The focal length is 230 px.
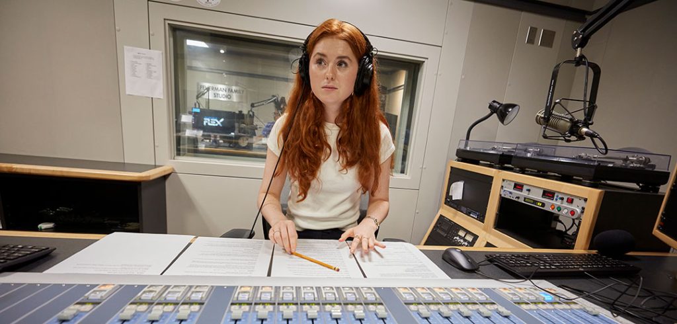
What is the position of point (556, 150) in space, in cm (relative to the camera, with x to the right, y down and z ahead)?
(105, -6, 113)

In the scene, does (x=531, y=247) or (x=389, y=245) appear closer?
(x=389, y=245)

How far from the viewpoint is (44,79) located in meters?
1.45

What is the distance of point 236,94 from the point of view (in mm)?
1714

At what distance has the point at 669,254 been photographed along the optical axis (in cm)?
90

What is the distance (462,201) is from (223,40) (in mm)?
1898

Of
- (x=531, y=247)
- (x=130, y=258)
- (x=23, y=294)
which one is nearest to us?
(x=23, y=294)

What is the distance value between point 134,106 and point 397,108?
1830 mm

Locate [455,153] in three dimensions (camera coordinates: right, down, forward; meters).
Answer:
(0.91, -0.07, 1.82)

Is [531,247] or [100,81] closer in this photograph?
[531,247]

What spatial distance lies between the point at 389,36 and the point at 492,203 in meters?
1.23

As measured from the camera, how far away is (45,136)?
1.50 meters

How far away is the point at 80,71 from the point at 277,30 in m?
1.26

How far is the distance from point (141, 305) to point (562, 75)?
8.92 ft

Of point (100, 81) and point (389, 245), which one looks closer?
point (389, 245)

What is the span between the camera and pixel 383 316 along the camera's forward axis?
15.5 inches

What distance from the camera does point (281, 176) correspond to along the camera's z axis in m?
1.00

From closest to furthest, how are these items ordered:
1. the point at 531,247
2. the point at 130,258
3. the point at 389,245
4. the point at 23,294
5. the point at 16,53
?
the point at 23,294, the point at 130,258, the point at 389,245, the point at 531,247, the point at 16,53

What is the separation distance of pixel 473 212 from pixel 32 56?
109 inches

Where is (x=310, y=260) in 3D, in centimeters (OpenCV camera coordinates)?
(-7, 25, 60)

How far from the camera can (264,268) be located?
54 cm

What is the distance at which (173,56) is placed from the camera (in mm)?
1577

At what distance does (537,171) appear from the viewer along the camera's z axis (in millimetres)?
1141
